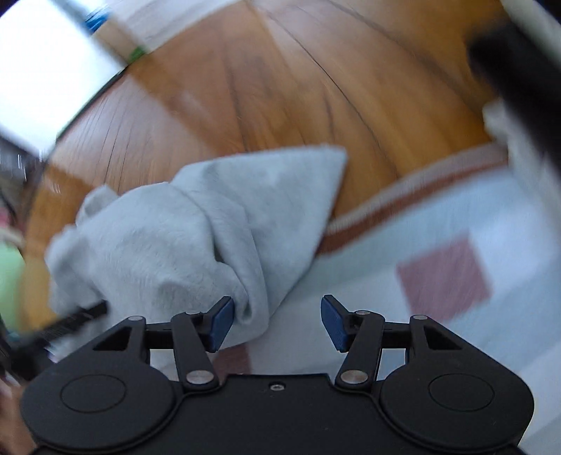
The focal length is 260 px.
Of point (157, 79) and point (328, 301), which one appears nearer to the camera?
point (328, 301)

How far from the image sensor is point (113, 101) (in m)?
0.68

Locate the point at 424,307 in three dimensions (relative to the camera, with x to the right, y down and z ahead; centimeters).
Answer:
(10.2, 4.3, 15.8)

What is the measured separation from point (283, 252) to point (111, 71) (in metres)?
1.30

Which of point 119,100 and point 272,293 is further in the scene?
point 119,100

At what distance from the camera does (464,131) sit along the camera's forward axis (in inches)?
7.22

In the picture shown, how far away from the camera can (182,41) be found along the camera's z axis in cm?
62.6

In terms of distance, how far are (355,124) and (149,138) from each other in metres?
0.35

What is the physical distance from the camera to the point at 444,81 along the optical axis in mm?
209

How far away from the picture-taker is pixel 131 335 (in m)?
0.07

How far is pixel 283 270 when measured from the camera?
0.671ft

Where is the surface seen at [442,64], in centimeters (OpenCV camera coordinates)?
(20.3, -22.1, 21.6)

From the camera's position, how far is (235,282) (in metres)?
0.16

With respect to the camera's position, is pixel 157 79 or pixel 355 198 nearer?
pixel 355 198

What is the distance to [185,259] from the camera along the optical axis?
0.512 feet

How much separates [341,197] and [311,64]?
22.8 cm

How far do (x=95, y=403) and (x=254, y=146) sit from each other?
0.917 feet
